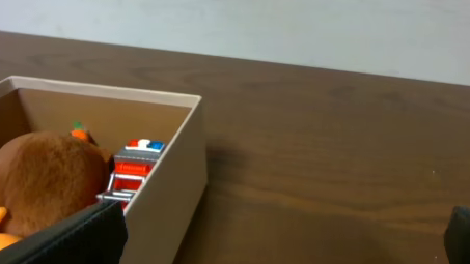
How far across, left or right, is the brown teddy bear from the jaws, in inches? Format: JSON Positive means left. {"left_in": 6.4}
Compute the distance along the gripper's forward axis from the finger tips to the brown teddy bear. Answer in inches. Format: JSON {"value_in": 4.5}
